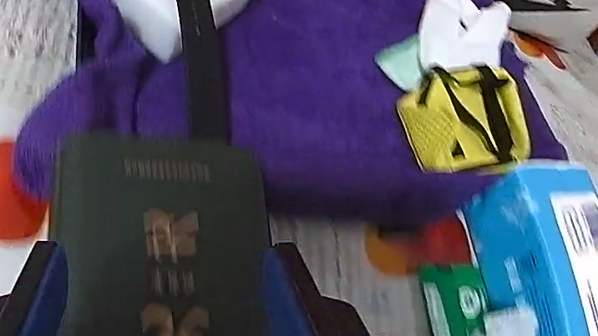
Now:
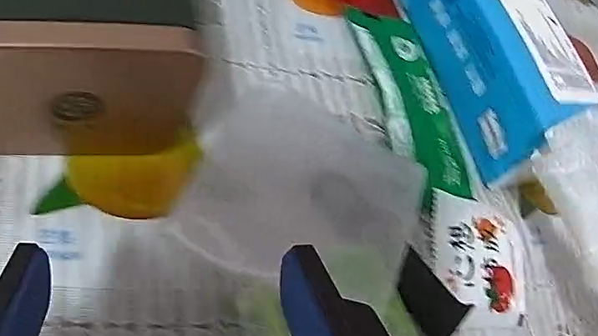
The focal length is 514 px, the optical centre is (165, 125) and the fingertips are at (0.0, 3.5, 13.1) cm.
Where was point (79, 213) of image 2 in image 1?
out of view
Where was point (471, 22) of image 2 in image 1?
[543, 300]
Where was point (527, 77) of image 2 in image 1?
out of view
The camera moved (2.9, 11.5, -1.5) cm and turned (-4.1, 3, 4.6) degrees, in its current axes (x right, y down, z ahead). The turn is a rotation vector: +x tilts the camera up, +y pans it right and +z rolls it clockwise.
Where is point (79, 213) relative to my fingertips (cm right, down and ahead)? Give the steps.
Same point in image 1: out of view, so can't triangulate
Estimated depth ≈ 18.3 cm
Right of the camera = (x − centre x) × depth ÷ focal length = (79 − 165) × 18.3 ÷ 514 = -3.1 cm
Down from the camera = (y − centre y) × depth ÷ focal length = (213 − 125) × 18.3 ÷ 514 = 3.1 cm
From the fingertips = (right, down, depth) − fingertips = (-3.1, 3.1, 18.3) − (0.0, 3.5, 13.1) = (-3.1, -0.4, 5.2) cm
Between the fingers? no
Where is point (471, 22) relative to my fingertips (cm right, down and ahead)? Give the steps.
Same point in image 1: (543, 300)
Lens distortion: too large to triangulate
Estimated depth ≈ 23.5 cm
Right of the camera ≈ 16.3 cm
Down from the camera ≈ -5.5 cm
From the fingertips = (right, down, depth) − fingertips = (16.3, -5.5, 23.5) − (0.0, 3.5, 13.1) = (16.3, -9.0, 10.4) cm
Between the fingers? no
